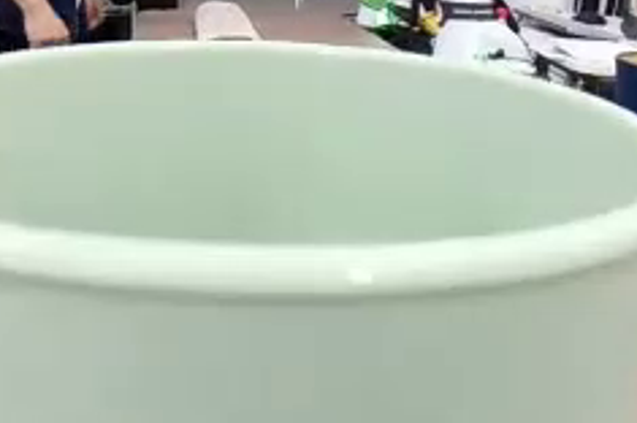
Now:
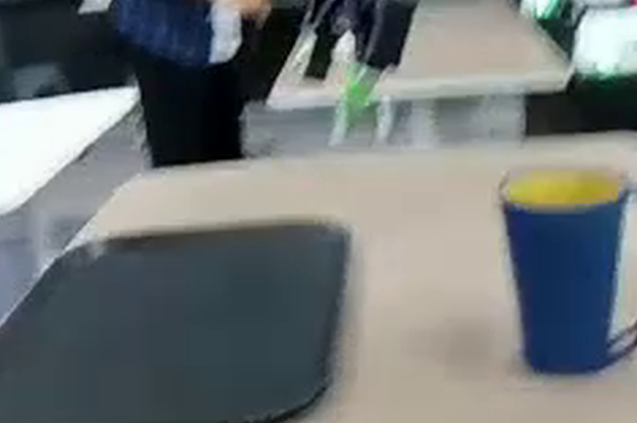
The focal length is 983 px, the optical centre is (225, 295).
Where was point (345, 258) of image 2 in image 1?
hidden
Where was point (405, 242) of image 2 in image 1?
hidden
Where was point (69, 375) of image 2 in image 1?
hidden
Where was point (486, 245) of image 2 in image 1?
hidden
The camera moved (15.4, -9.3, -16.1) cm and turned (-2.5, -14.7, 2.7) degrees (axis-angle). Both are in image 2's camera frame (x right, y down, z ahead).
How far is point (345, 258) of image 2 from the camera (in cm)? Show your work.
In image 1: hidden, so can't triangulate
Depth by eye ≈ 76.6 cm
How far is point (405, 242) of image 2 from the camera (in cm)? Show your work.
In image 1: hidden, so can't triangulate
Depth by eye ≈ 80.4 cm
